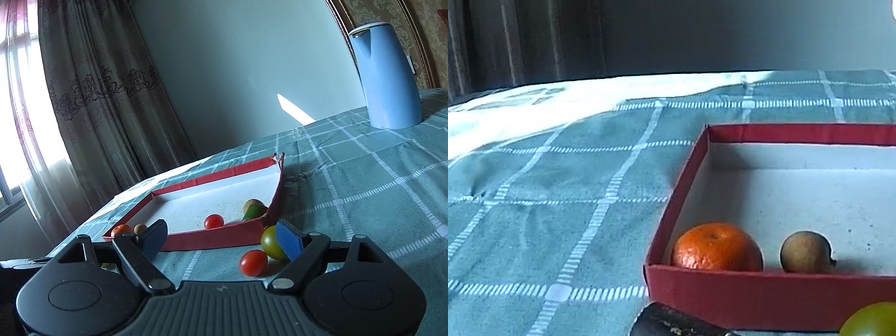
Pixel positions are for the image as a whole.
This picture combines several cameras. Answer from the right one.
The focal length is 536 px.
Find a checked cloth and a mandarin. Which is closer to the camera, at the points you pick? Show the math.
Checked cloth: pixel (479, 269), depth ≈ 28.6 cm
Mandarin: pixel (717, 247), depth ≈ 24.1 cm
Comparison: 24.1 < 28.6
Closer: mandarin
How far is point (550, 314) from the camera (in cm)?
25.1
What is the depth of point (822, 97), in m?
0.571
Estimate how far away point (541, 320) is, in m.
0.247
